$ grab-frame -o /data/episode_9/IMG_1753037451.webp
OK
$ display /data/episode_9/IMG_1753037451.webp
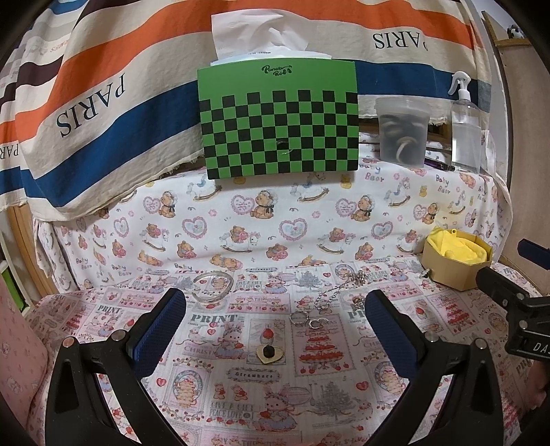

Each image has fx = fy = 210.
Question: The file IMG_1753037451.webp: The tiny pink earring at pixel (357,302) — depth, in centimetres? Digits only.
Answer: 22.5

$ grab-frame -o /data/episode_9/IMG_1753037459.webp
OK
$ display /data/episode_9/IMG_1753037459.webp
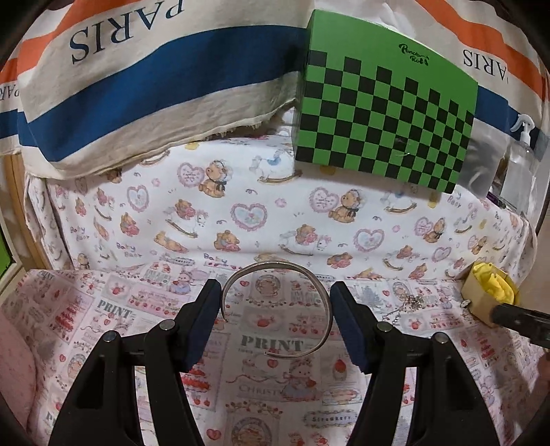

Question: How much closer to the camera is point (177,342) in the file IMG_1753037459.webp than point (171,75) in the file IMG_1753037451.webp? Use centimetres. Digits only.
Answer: 13.2

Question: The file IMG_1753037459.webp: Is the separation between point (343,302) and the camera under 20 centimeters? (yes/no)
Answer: yes

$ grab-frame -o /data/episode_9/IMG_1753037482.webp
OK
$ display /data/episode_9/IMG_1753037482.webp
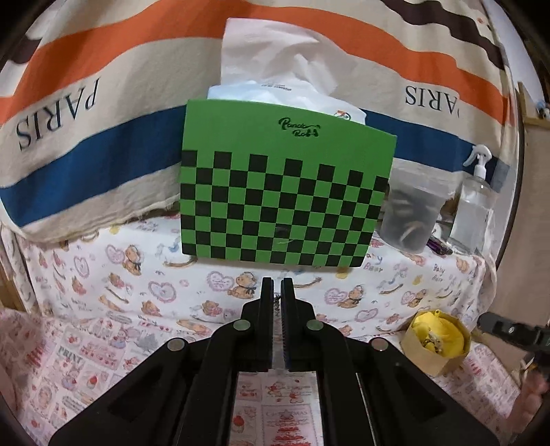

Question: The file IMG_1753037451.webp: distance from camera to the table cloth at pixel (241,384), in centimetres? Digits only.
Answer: 14.0

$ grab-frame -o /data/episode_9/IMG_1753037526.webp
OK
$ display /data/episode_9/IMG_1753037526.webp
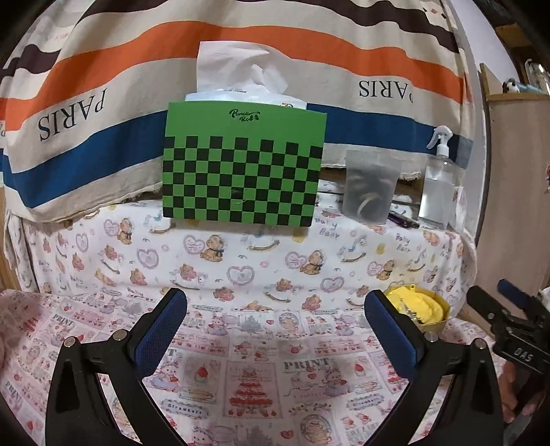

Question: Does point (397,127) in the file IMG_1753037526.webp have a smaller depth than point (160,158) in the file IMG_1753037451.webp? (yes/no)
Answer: no

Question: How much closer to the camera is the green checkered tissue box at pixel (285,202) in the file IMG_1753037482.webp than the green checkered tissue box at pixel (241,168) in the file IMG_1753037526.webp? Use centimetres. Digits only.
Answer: 4.7

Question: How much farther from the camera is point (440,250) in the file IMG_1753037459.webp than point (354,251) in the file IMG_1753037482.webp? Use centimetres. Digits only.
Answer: 3.3

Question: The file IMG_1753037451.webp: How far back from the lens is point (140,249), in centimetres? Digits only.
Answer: 29.1

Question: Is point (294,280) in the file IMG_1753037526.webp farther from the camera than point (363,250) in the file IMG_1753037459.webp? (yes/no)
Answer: yes

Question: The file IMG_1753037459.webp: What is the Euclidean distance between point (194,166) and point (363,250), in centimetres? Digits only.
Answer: 20.2

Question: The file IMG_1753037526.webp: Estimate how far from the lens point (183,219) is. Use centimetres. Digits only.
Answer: 24.5

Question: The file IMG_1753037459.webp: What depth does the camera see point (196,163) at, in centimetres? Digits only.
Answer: 18.8

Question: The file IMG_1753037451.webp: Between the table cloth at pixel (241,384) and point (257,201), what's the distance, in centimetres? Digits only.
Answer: 20.5

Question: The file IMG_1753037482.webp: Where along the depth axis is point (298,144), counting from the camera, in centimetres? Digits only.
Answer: 14.7

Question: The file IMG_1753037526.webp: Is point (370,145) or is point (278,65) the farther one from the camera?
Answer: point (370,145)

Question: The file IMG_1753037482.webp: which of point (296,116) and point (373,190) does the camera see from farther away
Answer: point (373,190)

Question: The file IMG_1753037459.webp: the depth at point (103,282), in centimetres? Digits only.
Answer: 19.4

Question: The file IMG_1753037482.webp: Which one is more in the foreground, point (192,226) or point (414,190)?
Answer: point (192,226)

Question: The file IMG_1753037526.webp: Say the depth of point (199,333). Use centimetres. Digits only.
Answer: 23.2

